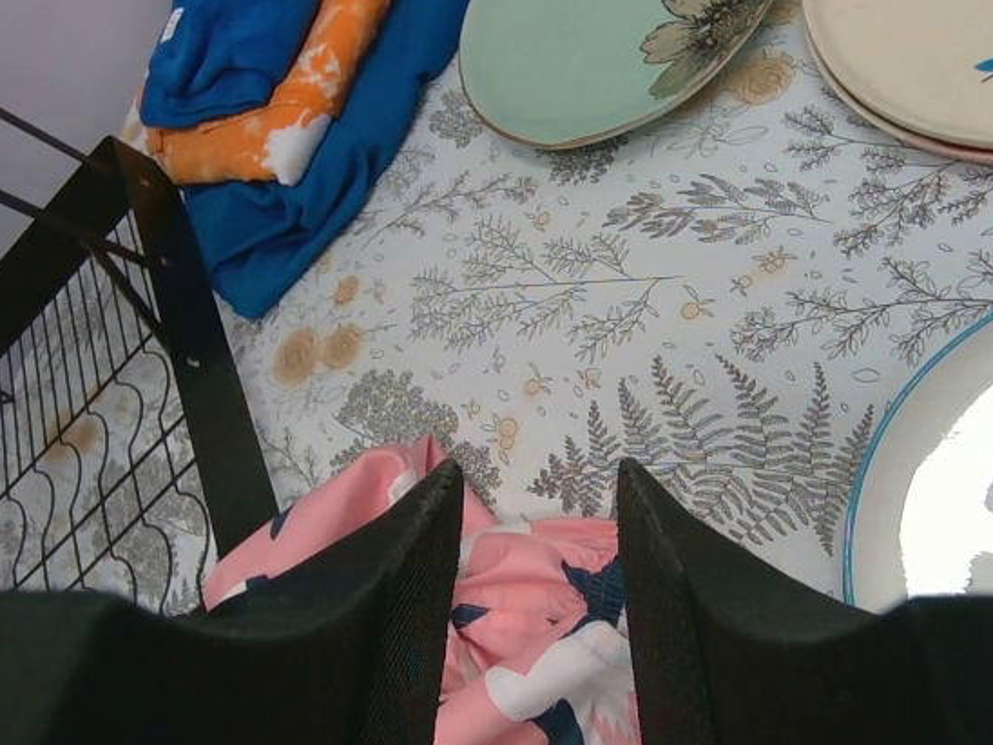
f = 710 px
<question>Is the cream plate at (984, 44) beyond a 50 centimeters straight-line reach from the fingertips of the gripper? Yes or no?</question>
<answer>No</answer>
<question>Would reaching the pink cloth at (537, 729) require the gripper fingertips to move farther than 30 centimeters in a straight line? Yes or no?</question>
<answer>No</answer>
